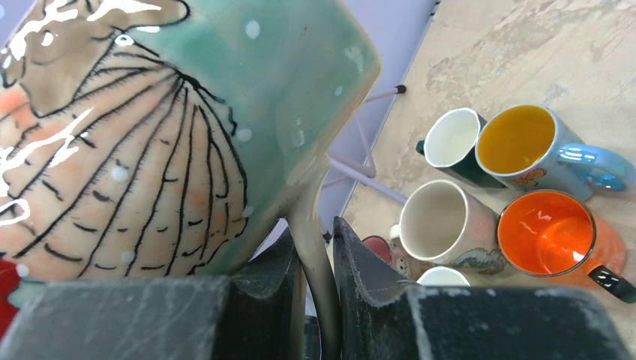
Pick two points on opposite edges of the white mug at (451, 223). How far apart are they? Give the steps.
Actual size: about 10.5 cm
Endpoints: (400, 213), (495, 233)
Size in pixels = sqrt((495 - 400)^2 + (233 - 213)^2) = 97 px
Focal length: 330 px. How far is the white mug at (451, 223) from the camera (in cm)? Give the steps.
Distance from the camera = focal length * actual size / size in pixels = 330 * 10.5 / 97 = 35.7 cm
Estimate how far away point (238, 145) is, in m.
0.08
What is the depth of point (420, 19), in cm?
80.6
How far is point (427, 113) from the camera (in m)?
0.64
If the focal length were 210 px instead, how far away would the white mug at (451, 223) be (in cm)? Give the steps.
Distance from the camera = focal length * actual size / size in pixels = 210 * 10.5 / 97 = 22.7 cm
